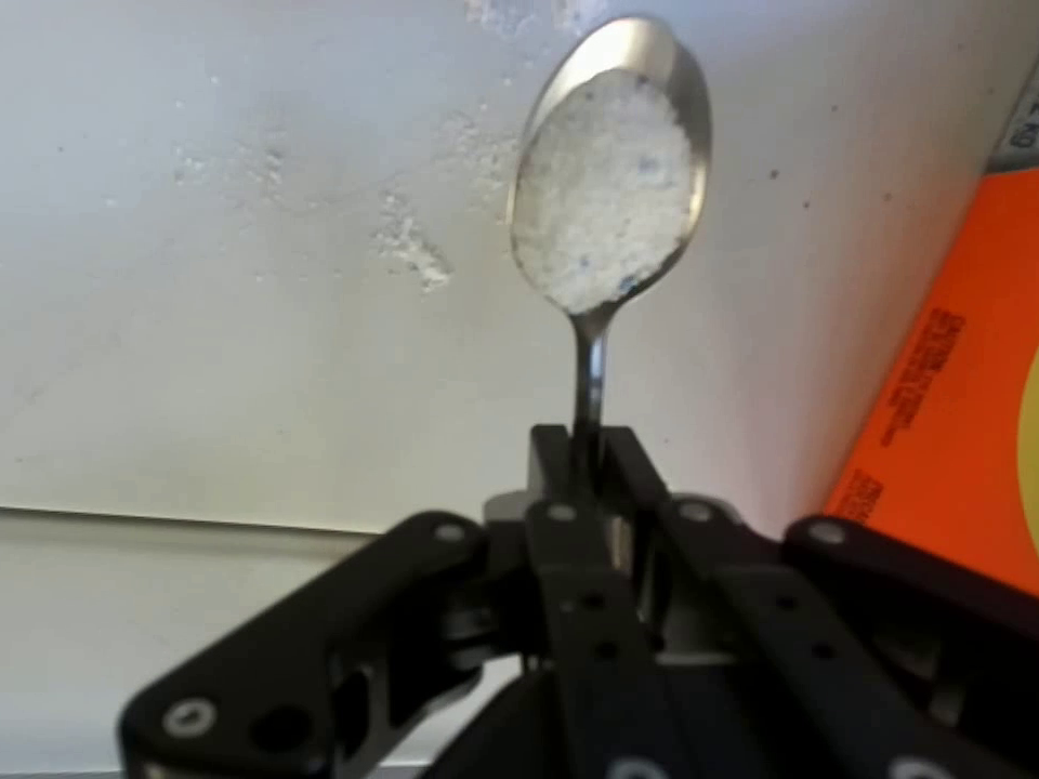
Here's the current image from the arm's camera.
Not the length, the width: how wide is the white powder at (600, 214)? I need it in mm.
42 mm.

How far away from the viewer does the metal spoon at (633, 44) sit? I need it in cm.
14.7 cm.

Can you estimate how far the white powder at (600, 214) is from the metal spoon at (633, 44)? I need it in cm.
3.1 cm.

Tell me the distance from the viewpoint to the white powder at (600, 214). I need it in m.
0.157 m.

